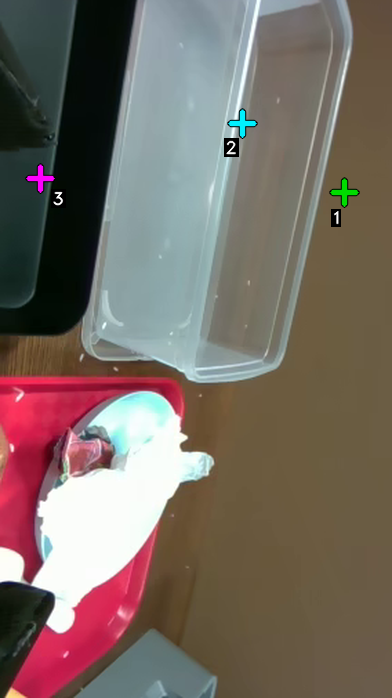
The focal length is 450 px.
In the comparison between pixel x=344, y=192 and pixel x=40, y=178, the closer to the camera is pixel x=40, y=178.
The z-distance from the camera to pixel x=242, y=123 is 46.7 cm.
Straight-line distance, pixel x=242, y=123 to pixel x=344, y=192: 17.6 cm.
